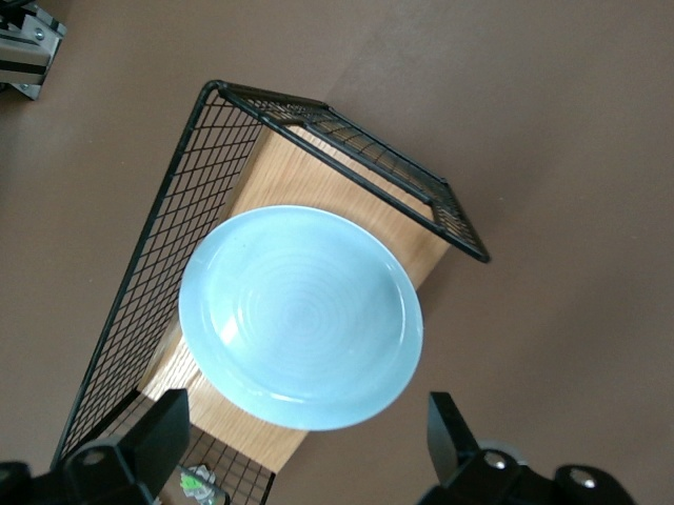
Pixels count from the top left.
- What's the range from the camera to the point at (356, 282)?
- 28.4 cm
- What's the range from the camera to the point at (223, 336)?
- 30.7 cm
- What's the range from the camera to the point at (352, 164)?
- 25.8 cm
